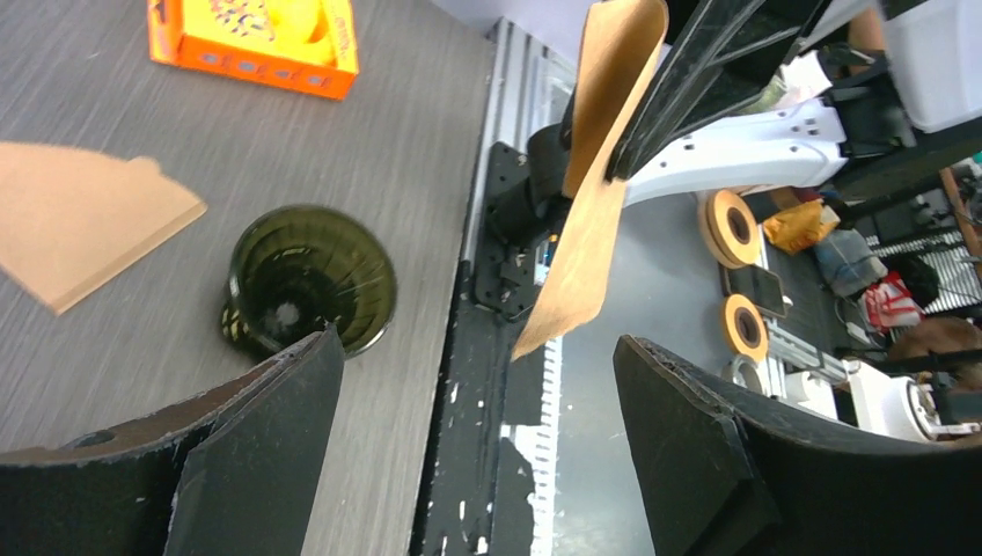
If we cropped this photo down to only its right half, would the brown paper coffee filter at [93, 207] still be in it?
no
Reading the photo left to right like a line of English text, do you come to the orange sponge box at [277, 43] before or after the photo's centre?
before
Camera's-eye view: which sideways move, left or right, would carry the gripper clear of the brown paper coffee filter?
right
